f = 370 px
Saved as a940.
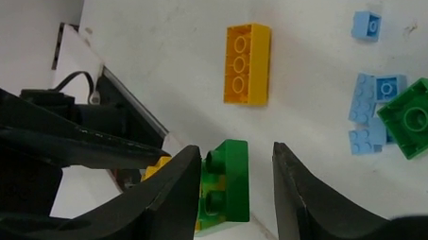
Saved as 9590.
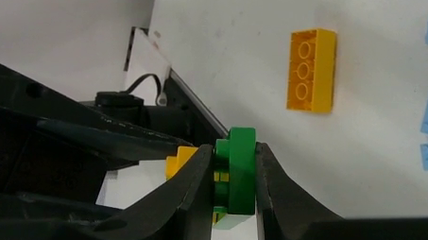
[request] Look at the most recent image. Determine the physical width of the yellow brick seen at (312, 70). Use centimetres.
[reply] 3.6
